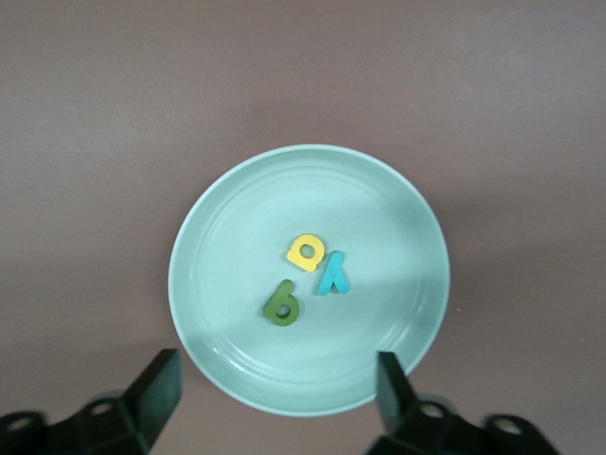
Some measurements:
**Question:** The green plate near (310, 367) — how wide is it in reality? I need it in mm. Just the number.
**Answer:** 197

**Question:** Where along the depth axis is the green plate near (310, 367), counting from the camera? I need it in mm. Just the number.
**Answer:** 289

